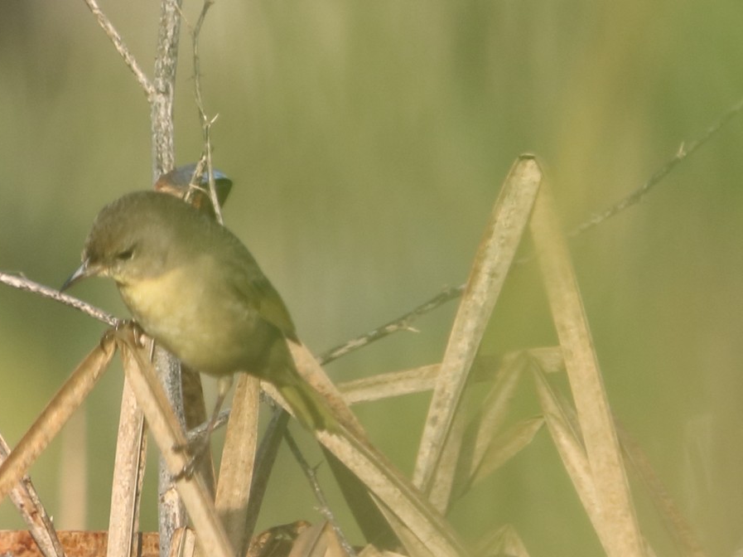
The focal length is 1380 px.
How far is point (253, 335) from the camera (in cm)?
40.2
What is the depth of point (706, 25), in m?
0.30
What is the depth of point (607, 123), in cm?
30.5
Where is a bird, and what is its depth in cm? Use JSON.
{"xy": [198, 294], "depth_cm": 39.9}
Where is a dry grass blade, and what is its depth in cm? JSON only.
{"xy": [471, 326], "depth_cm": 37.6}
